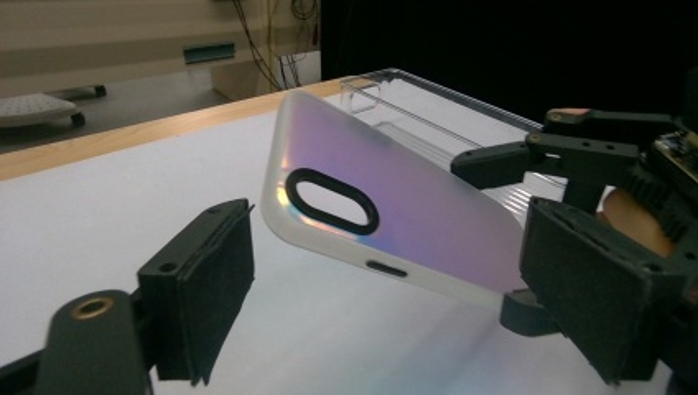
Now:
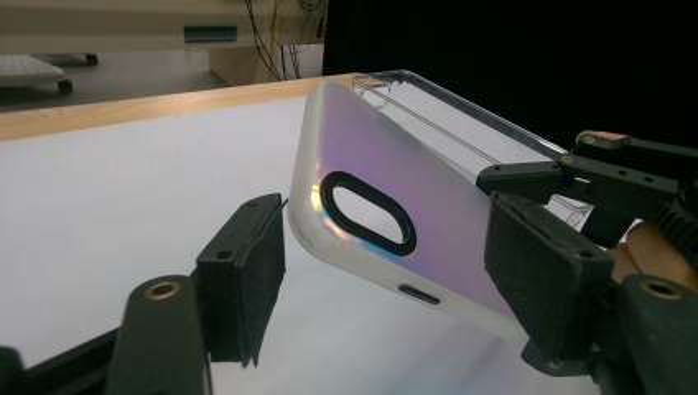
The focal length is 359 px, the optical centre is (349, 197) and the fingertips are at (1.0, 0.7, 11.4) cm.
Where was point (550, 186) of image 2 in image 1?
[521, 165]
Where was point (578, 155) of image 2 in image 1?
[545, 133]
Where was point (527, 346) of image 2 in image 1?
[503, 308]
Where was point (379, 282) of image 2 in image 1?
[346, 260]
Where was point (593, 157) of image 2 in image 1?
[560, 133]
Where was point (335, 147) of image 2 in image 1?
[300, 147]
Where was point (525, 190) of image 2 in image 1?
[498, 171]
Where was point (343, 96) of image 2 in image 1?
[308, 101]
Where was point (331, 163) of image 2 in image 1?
[296, 162]
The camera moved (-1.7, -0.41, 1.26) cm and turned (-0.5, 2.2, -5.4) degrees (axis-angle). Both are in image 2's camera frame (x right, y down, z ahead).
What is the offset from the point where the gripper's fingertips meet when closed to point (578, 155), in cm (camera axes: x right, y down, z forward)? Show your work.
In image 1: (545, 133)
Lens distortion: small
With the camera's turn undone = (545, 133) rotated by (0.5, -2.2, 5.4) degrees = (533, 149)
Shift in x = 533 − 578 = -45 px
Pixels from centre = 533 − 349 = 184 px
Depth = (focal length × move right − pixels from centre × move ahead) / shift = (359 × (-1.7) − 184 × 1.26) / (-45) = (-610.3 − 231.84) / (-45) = -842.14 / (-45) = 18.7 cm
Right of the camera ≈ 12.1 cm
Down from the camera ≈ -2.2 cm
Offset = (right, down, depth) − fingertips = (12.1, -2.2, 18.7) − (1.0, 0.7, 11.4) = (11.1, -2.9, 7.3) cm
Between the fingers? no
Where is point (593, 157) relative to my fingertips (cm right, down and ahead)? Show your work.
In image 1: (560, 133)
Lens distortion: small
With the camera's turn undone = (560, 133) rotated by (0.5, -2.2, 5.4) degrees = (547, 150)
Shift in x = 547 − 593 = -46 px
Pixels from centre = 547 − 349 = 198 px
Depth = (focal length × move right − pixels from centre × move ahead) / shift = (359 × (-1.7) − 198 × 1.26) / (-46) = (-610.3 − 249.48) / (-46) = -859.78 / (-46) = 18.7 cm
Right of the camera = (x − centre x) × depth / focal length = (593 − 349) × 18.7 / 359 = 12.7 cm
Down from the camera = (y − centre y) × depth / focal length = (157 − 197) × 18.7 / 359 = -2.1 cm
Offset = (right, down, depth) − fingertips = (12.7, -2.1, 18.7) − (1.0, 0.7, 11.4) = (11.7, -2.8, 7.3) cm
Between the fingers? no
